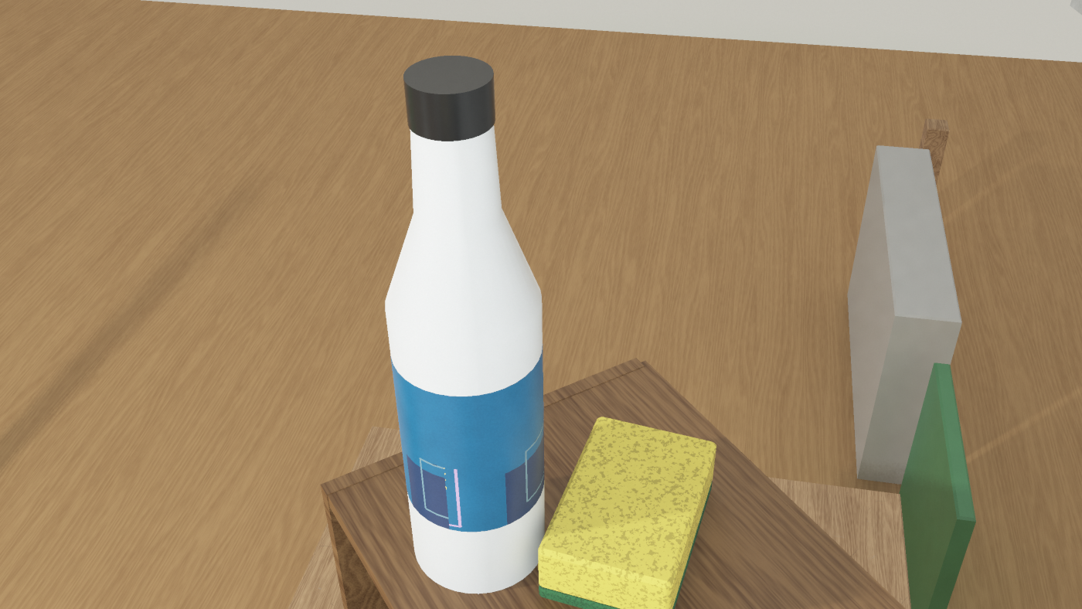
Going straight from the sponge at [627, 518] to the bottle at [466, 344] covers 12.6 cm.
The bottle is approximately 5.8 cm in width.
Comparing how far the bottle and the sponge are from the camera, the nearer is the bottle.
